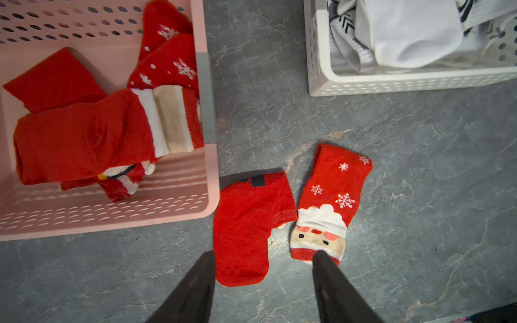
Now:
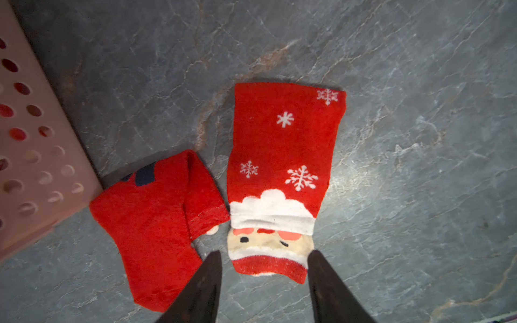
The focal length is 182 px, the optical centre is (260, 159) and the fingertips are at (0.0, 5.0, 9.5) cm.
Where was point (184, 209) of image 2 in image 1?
[275, 206]
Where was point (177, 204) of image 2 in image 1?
[273, 202]
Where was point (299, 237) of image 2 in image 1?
[336, 238]
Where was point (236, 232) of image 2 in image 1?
[299, 228]
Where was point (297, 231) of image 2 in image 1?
[337, 234]
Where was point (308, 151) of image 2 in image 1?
[351, 186]
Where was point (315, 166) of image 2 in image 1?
[353, 195]
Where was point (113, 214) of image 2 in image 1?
[229, 202]
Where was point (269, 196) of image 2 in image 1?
[325, 208]
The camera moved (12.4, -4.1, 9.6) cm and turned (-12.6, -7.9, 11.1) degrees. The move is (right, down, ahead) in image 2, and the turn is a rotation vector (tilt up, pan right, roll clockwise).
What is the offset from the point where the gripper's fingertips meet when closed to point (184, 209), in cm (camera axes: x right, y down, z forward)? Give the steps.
Match in image 1: (275, 206)
Lens distortion: small
With the camera's turn undone = (275, 206) rotated by (12.6, 7.9, -11.1) degrees = (305, 160)
Parallax in x = 305 - 184 = 121 px
Pixels from centre = 305 - 260 = 45 px
Depth = (focal length * move right - pixels from centre * move ahead) / parallax = (182 * 12.4 - 45 * 9.6) / 121 = (2256.8 - 432) / 121 = 1824.8 / 121 = 15.1 cm
Right of the camera ≈ -6.4 cm
Down from the camera ≈ 3.9 cm
From the fingertips = (right, down, depth) - fingertips = (-6.4, 3.9, 15.1) - (0.0, 5.0, 9.5) = (-6.4, -1.1, 5.6) cm
Would closing now pinch that exact spot? no
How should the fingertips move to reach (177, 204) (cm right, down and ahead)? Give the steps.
Match in image 1: (273, 202)
Lens distortion: small
With the camera's turn undone = (273, 202) rotated by (12.6, 7.9, -11.1) degrees = (302, 156)
Parallax in x = 302 - 177 = 125 px
Pixels from centre = 302 - 260 = 42 px
Depth = (focal length * move right - pixels from centre * move ahead) / parallax = (182 * 12.4 - 42 * 9.6) / 125 = (2256.8 - 403.2) / 125 = 1853.6 / 125 = 14.8 cm
Right of the camera ≈ -6.8 cm
Down from the camera ≈ 3.5 cm
From the fingertips = (right, down, depth) - fingertips = (-6.8, 3.5, 14.8) - (0.0, 5.0, 9.5) = (-6.8, -1.5, 5.3) cm
Would closing now pinch that exact spot? no
